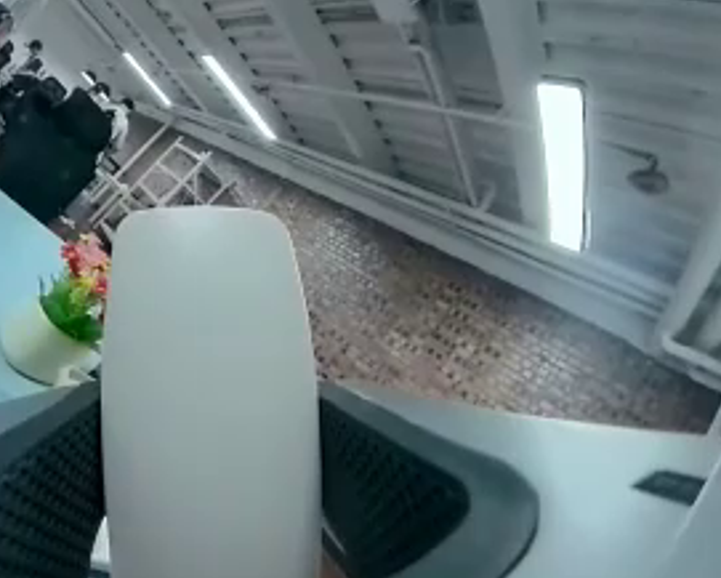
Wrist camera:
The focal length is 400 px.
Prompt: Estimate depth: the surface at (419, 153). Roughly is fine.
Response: around 3.72 m

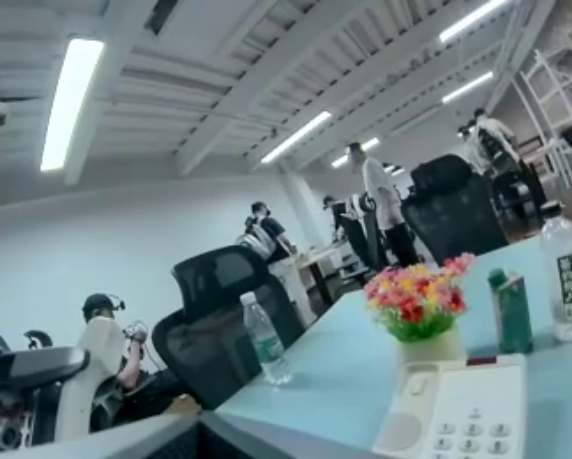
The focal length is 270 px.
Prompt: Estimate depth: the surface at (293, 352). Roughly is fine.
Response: around 0.75 m

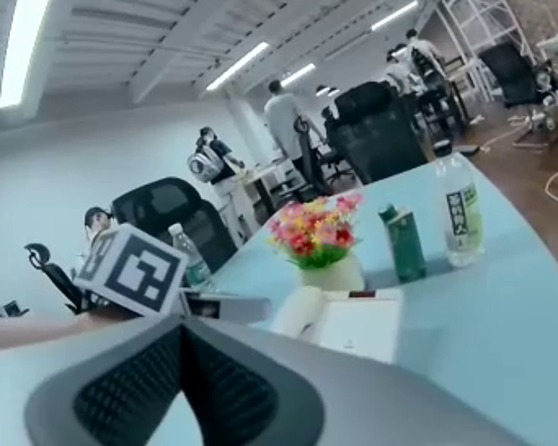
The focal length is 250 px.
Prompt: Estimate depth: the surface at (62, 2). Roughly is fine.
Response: around 0.84 m

